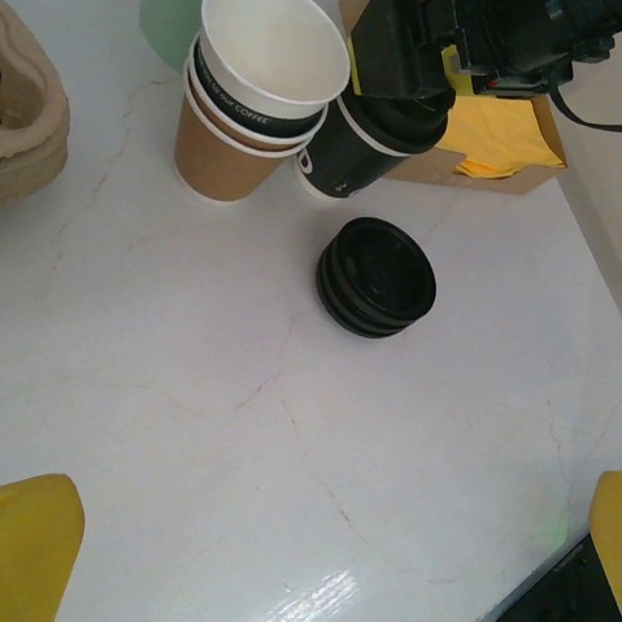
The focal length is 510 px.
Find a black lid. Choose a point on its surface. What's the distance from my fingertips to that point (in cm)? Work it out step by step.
Where the fingertips would meet: pixel (335, 499), depth ≈ 9.4 cm
Black lid: pixel (375, 281), depth ≈ 39.3 cm
Forward = object depth - fingertip depth = 39.3 - 9.4 = 29.9 cm
Right of the fingertips ≈ 3.6 cm
Down from the fingertips ≈ -5.7 cm
Distance = sqrt(forward^2 + right^2 + down^2) = sqrt(29.9^2 + 3.6^2 + (-5.7)^2) = 30.7 cm
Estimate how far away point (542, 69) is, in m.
0.276
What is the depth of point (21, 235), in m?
0.313
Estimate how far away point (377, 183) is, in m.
0.469
